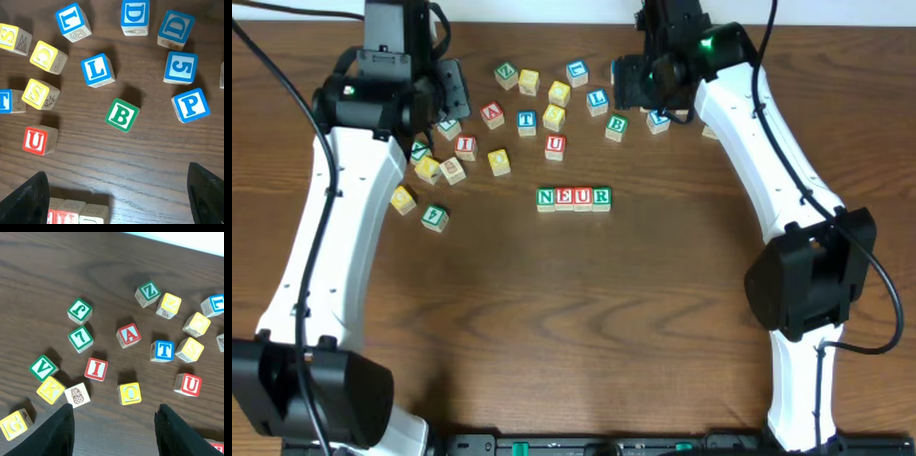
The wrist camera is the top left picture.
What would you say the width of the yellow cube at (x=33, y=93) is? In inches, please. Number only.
1.6
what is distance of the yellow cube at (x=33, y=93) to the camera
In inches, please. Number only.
9.8
